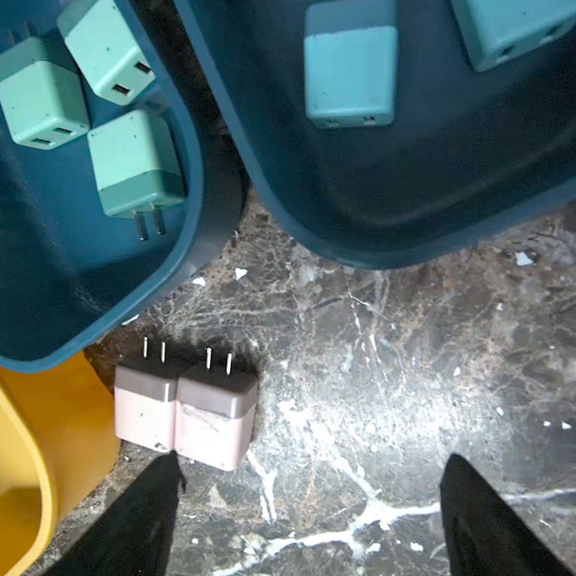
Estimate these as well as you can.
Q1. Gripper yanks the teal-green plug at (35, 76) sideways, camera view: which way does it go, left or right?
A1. right

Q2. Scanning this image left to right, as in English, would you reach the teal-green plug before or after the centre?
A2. before

